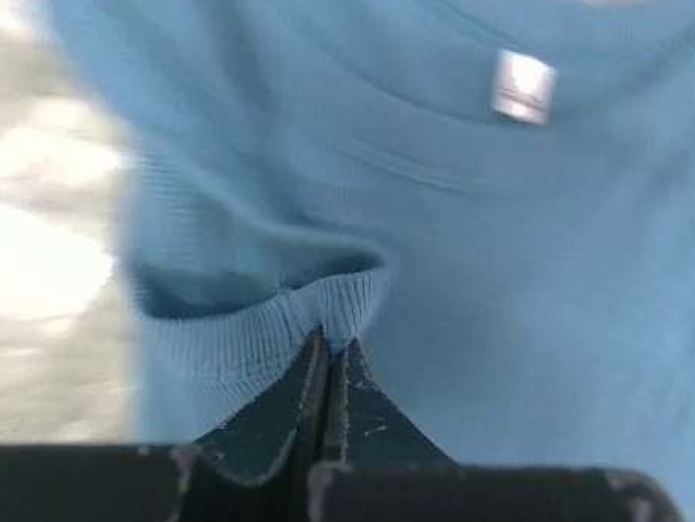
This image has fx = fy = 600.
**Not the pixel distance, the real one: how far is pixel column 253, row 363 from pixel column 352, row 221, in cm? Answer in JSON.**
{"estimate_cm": 4.9}

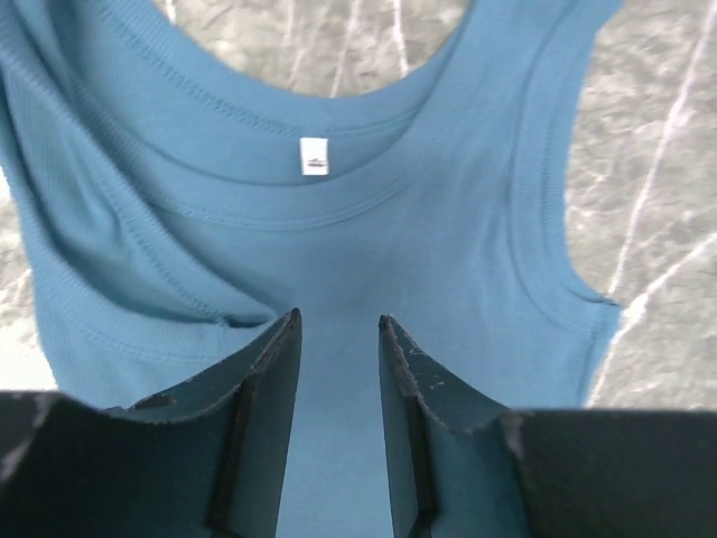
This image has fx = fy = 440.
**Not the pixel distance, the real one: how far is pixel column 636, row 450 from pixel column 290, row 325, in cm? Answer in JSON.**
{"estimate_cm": 10.5}

